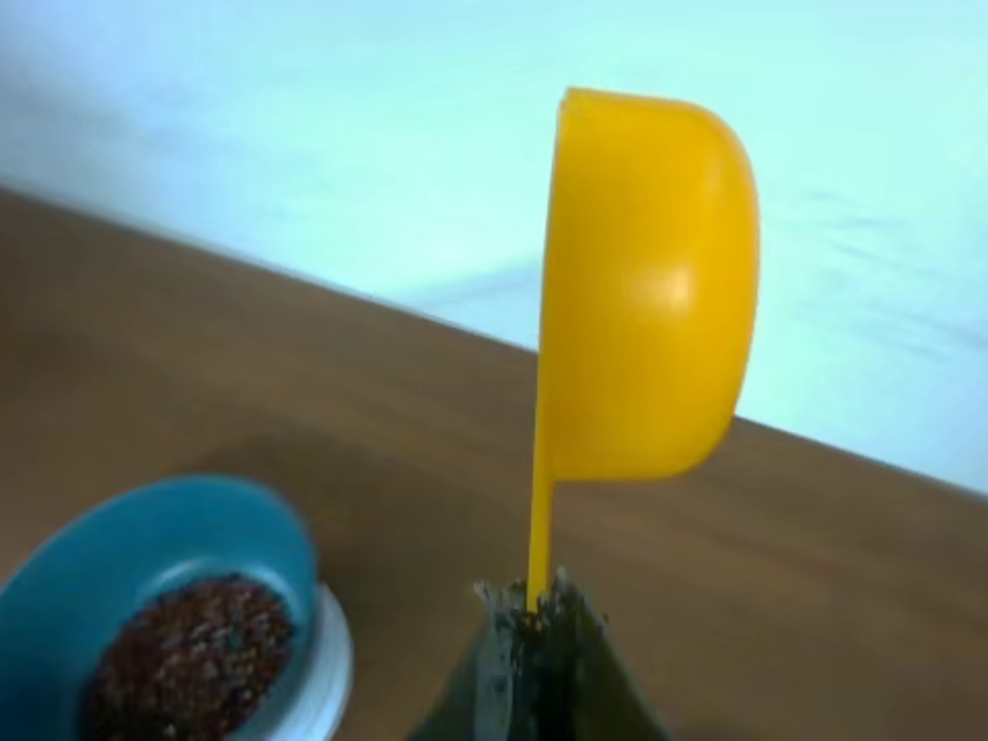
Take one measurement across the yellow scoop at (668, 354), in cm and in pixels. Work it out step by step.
Physical size ≈ 3.1 cm
Edge pixels: (539, 348), (745, 359)
Size in pixels = √((745 - 539)² + (359 - 348)²) = 206 px
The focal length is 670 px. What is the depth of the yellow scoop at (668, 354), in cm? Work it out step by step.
Depth = focal length · physical size / size in pixels = 670 · 3.1 / 206 = 10.1 cm
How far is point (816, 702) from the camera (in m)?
0.389
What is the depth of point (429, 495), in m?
0.494
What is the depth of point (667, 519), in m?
0.476
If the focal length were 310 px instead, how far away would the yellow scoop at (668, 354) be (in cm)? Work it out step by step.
Depth = focal length · physical size / size in pixels = 310 · 3.1 / 206 = 4.7 cm
